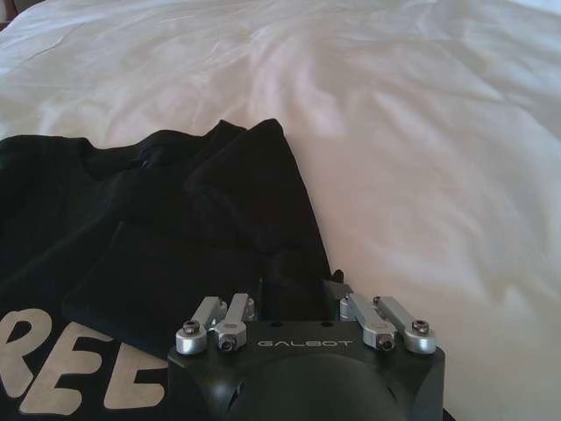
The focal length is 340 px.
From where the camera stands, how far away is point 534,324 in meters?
0.175

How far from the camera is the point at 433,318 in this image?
0.611 feet

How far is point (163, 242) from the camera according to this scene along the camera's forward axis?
0.792ft

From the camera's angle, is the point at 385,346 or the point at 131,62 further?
the point at 131,62

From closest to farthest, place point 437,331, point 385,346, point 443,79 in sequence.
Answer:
point 385,346
point 437,331
point 443,79

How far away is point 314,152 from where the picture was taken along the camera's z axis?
0.310 meters

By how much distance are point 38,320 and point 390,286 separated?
0.218m

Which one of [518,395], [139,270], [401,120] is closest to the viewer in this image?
[518,395]

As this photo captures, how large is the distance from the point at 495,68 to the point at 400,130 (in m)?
0.179

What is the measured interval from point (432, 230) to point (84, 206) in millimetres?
268

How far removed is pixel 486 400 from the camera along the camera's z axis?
0.500 ft

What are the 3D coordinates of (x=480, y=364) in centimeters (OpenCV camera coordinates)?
(9.9, 7.3, 16.5)

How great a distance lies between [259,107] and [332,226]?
0.622 ft

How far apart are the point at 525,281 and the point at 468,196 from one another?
0.077 metres

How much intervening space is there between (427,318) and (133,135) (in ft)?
1.062

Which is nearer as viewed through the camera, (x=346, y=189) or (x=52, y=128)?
(x=346, y=189)

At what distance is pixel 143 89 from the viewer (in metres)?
0.447

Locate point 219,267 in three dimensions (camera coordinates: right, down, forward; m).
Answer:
(-0.038, 0.036, 0.227)

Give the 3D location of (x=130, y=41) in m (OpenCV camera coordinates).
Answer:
(-0.262, -0.308, 0.609)

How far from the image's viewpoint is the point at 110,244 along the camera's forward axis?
0.799 feet

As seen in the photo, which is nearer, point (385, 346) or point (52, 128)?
point (385, 346)

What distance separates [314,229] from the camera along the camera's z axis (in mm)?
241

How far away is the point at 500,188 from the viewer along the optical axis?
25.5 cm
